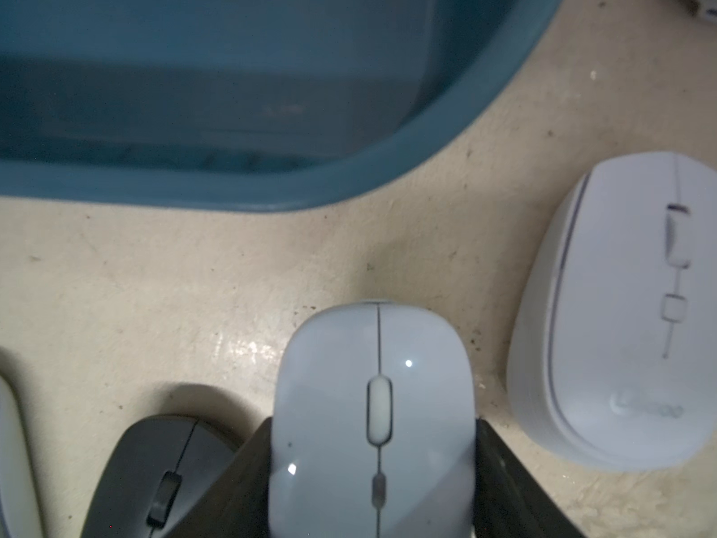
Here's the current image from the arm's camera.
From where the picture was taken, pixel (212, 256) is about 12 centimetres away.
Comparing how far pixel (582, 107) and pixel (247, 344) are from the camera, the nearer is pixel (582, 107).
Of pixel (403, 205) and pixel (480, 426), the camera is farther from pixel (403, 205).
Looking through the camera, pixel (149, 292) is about 13 centimetres away.
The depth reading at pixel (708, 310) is 8 centimetres.
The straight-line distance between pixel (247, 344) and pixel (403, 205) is 8 centimetres.
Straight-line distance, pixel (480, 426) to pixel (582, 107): 10 centimetres.
